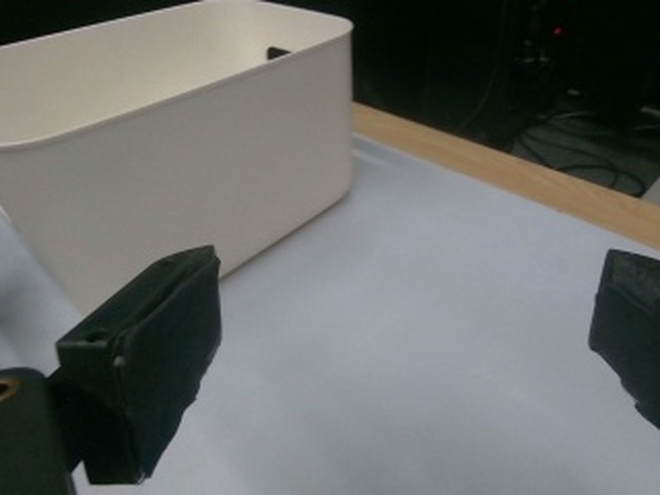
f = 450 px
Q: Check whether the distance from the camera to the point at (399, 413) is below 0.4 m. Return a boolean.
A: true
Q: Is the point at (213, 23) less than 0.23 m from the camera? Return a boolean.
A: false
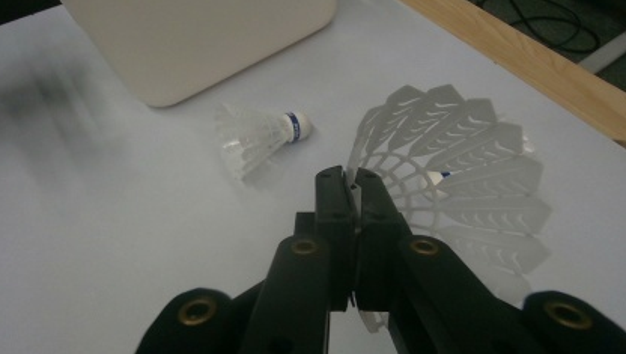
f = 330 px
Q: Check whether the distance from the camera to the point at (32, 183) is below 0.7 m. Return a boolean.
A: true
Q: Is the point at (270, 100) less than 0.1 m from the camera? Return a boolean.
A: false
